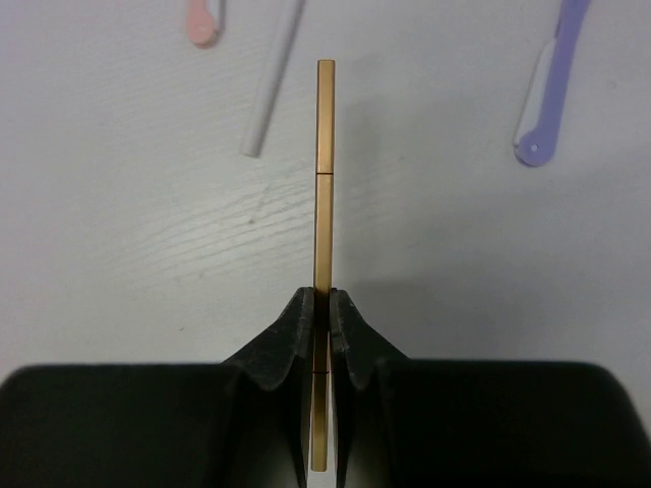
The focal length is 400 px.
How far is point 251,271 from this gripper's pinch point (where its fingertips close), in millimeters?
52

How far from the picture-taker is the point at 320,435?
150mm

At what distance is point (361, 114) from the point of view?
181 mm

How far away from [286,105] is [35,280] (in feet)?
0.507

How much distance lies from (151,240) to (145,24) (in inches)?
4.11

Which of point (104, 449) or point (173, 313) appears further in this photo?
point (173, 313)

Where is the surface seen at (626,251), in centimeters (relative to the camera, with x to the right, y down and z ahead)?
(13.0, 0.4, 17.0)

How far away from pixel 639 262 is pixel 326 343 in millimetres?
139

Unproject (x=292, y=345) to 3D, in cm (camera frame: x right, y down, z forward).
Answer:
(-0.7, 2.4, 9.3)

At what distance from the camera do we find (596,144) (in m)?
0.170

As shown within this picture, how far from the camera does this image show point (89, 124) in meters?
0.196

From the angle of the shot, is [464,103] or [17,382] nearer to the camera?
[17,382]

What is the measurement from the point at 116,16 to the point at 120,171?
7.5 cm

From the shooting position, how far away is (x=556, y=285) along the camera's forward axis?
6.82 inches

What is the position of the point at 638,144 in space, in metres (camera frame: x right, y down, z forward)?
(0.134, -0.041, 0.168)

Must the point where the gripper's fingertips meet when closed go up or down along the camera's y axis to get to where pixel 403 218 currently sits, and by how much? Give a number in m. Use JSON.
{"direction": "up", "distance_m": 0.032}

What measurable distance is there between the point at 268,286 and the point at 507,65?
0.476ft

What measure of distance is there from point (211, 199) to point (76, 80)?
0.300ft

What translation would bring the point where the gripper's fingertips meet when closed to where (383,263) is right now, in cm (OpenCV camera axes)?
(2.8, -1.1, 3.3)

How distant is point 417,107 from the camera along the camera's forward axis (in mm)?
178

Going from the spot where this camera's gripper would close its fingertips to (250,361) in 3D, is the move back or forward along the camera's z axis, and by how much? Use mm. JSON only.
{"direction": "back", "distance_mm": 69}

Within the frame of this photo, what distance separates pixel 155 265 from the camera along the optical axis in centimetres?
19.4

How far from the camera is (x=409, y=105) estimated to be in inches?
7.04

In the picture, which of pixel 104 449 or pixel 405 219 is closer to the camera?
pixel 104 449

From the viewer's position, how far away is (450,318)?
179 mm
